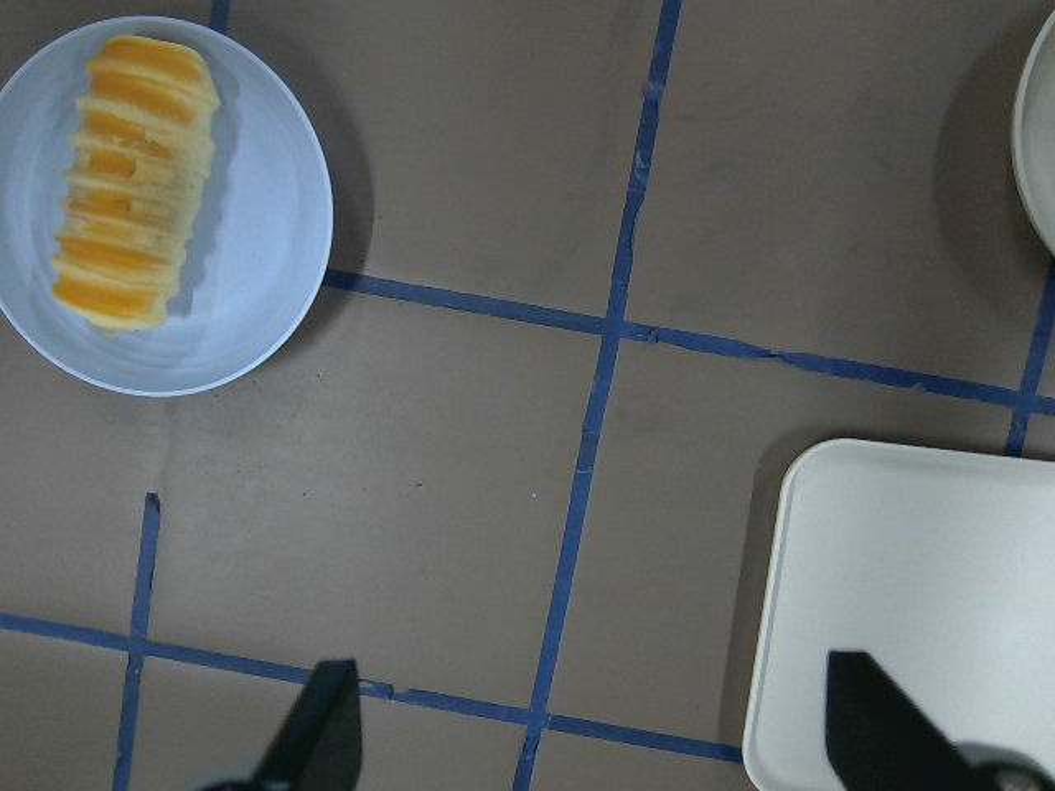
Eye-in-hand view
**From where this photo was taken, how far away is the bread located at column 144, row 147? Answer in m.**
0.384 m from the camera.

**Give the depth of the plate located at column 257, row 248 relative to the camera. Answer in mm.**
Depth: 428 mm.

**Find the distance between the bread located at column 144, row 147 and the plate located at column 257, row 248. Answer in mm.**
Around 74 mm.

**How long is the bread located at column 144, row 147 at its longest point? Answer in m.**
That's around 0.152 m.

